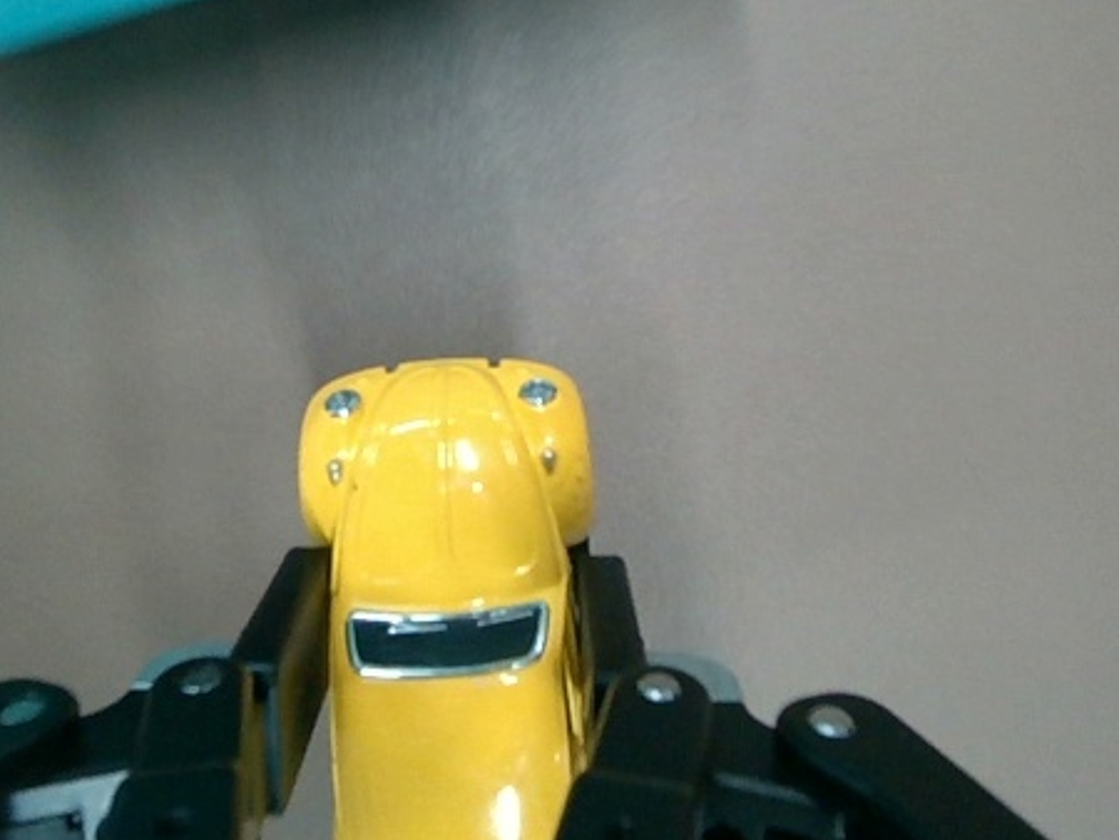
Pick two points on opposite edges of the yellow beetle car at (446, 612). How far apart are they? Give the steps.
Physical size ≈ 3.7 cm
Opposite edges: (331, 612), (575, 612)
Size in the image = 575 − 331 = 244 px
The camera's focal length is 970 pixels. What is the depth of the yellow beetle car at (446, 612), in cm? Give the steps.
Distance = focal length × physical size ÷ size in the image = 970 × 3.7 ÷ 244 = 14.7 cm
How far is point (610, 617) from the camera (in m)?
0.139
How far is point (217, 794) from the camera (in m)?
0.089
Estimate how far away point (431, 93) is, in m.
0.221
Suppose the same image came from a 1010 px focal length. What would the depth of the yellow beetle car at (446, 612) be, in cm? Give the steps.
Distance = focal length × physical size ÷ size in the image = 1010 × 3.7 ÷ 244 = 15.3 cm
